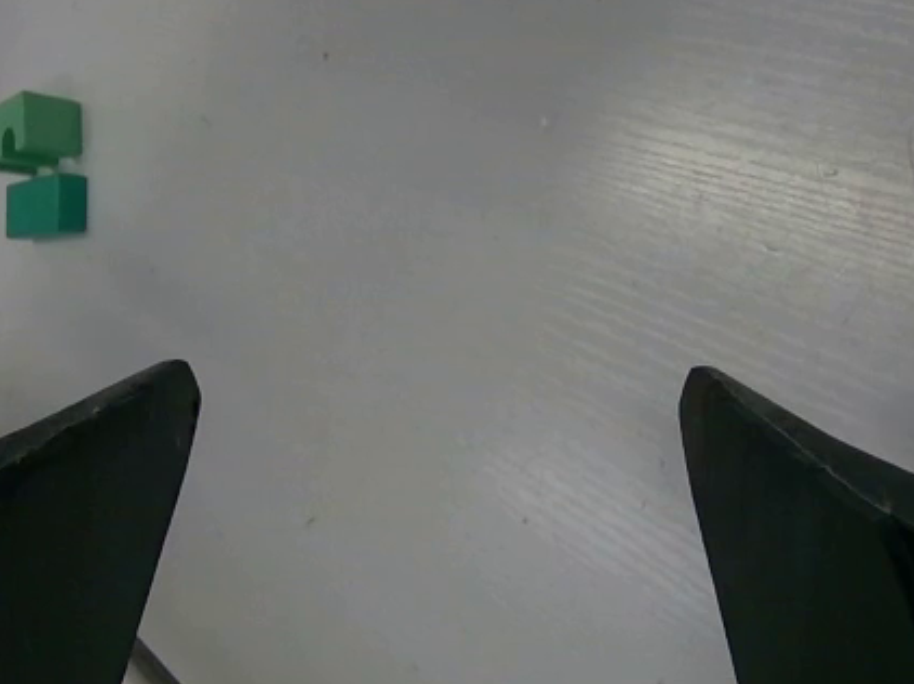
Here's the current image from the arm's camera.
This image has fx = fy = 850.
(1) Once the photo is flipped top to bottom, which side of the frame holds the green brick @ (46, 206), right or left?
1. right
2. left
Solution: 2. left
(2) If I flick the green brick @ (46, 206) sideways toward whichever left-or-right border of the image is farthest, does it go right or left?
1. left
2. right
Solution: 2. right
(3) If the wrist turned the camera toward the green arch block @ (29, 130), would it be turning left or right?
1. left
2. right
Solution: 1. left
